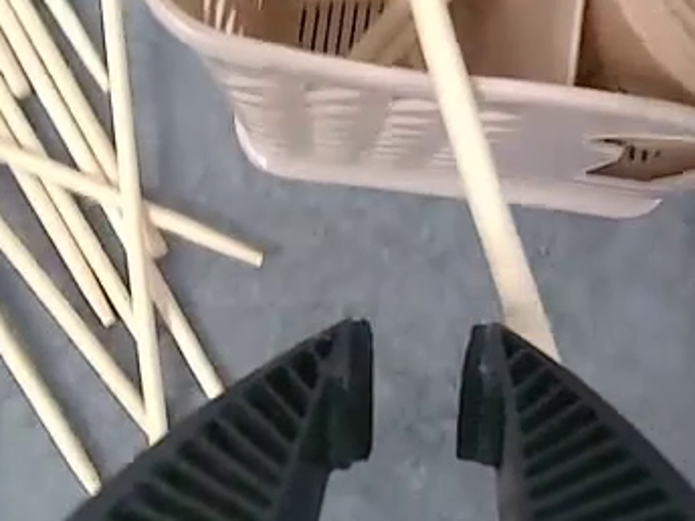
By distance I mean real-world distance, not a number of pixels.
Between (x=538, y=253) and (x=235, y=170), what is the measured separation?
0.104m

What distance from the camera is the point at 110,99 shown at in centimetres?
29.9

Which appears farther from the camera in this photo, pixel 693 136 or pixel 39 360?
pixel 39 360

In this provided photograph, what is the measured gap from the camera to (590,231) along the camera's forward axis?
30.3cm

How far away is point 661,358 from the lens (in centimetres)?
30.1

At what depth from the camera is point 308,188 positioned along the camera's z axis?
0.984ft

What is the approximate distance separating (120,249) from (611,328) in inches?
6.35

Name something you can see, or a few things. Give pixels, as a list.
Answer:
- basket (382, 134)

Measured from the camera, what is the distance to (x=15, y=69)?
29.6 centimetres

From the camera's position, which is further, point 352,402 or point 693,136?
point 693,136

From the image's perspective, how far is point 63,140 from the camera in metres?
0.295

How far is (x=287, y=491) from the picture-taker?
0.333 ft

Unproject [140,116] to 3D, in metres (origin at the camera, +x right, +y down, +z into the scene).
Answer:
(-0.066, -0.047, 0.299)

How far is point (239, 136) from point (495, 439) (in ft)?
0.657

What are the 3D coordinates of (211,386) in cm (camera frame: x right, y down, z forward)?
(-4.2, 3.9, 29.3)

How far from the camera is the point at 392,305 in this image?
29.8 centimetres

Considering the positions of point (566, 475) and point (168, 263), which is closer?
point (566, 475)
